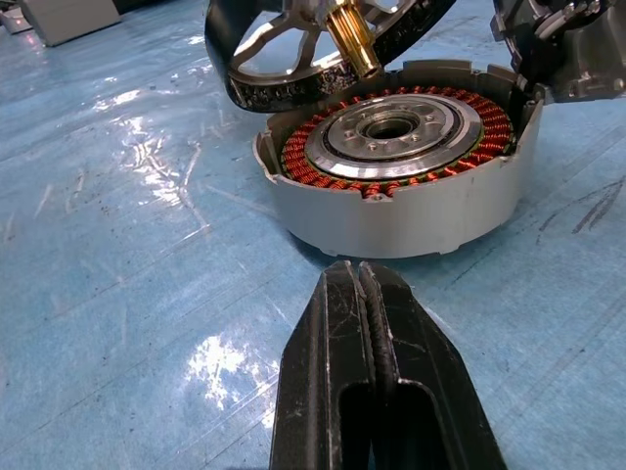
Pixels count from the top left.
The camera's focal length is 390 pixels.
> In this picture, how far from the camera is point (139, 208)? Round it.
Around 0.18 metres
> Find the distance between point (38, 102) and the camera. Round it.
Around 0.37 metres
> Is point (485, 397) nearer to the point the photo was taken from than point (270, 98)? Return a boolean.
True
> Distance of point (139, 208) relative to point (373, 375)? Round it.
Around 0.16 metres
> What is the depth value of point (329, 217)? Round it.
Around 0.11 metres
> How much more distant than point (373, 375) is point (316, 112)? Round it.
Around 0.10 metres
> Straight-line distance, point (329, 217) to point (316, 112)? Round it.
Around 0.06 metres
